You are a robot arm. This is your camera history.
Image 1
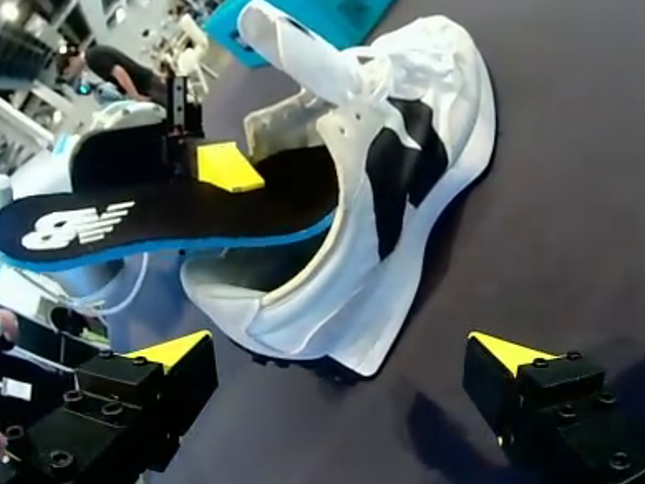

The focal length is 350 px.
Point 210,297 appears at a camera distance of 16.6 centimetres.
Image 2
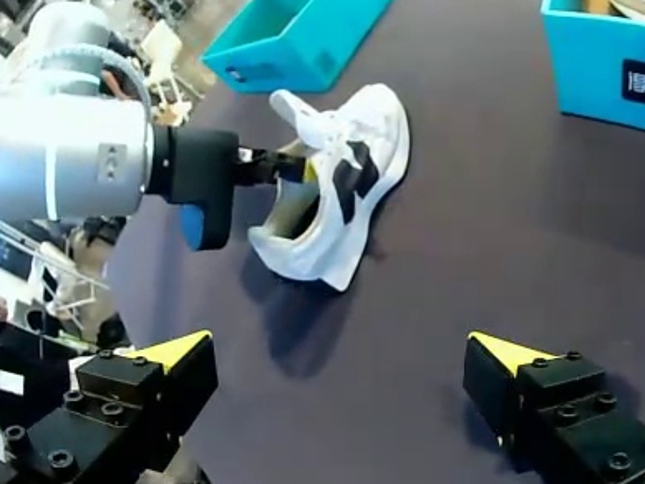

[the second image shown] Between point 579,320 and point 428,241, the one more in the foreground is point 579,320.
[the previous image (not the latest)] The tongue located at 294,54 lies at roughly 14.8 centimetres from the camera.
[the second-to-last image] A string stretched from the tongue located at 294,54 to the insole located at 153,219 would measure 10.1 centimetres.
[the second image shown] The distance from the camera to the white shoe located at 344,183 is 38.0 centimetres.
